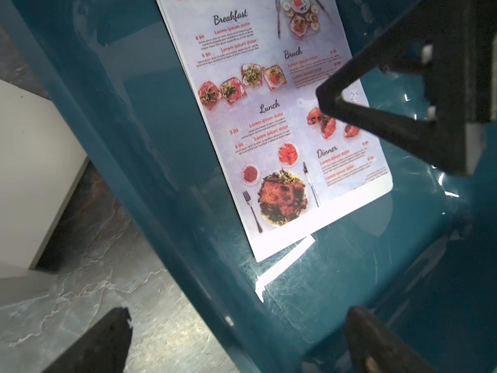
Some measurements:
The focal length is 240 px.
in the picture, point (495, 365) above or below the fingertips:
below
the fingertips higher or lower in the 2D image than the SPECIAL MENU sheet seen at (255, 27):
lower
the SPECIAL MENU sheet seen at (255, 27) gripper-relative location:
right 1.8 cm; up 10.4 cm; forward 16.0 cm
